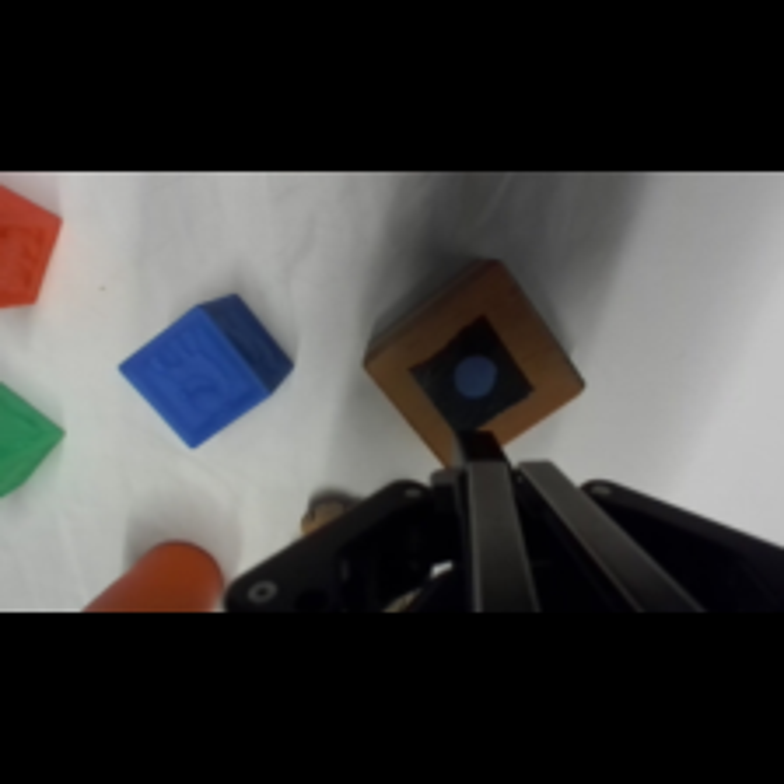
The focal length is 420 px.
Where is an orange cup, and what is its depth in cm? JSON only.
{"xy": [173, 579], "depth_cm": 26.7}
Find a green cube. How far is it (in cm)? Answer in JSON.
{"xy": [29, 435], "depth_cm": 25.9}
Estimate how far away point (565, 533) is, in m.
0.091
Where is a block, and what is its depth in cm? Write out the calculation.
Position in the image: (215, 362)
Edge pixels: (158, 408), (261, 330)
Apparent span = √((261 - 158)² + (408 - 330)²) = 129 px
True span ≈ 6.8 cm
Depth = focal length · true span / apparent span = 420 · 6.8 / 129 = 22.1 cm
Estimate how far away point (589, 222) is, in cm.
24.0
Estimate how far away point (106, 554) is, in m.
0.305
